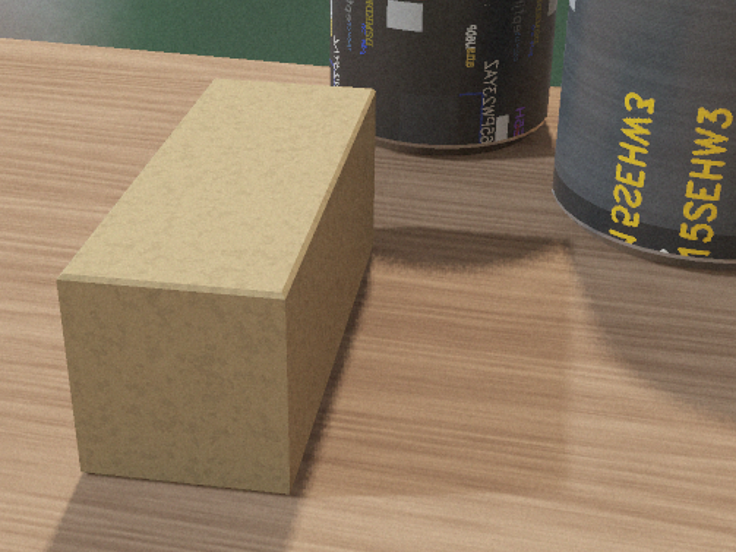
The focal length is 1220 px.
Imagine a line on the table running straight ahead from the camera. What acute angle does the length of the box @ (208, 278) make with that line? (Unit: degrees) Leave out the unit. 8
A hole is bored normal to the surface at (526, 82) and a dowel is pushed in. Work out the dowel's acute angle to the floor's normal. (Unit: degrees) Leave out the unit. 90
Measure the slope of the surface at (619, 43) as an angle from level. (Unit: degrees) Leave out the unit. 90
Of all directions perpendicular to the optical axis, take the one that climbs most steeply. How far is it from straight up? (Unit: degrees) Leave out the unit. 29
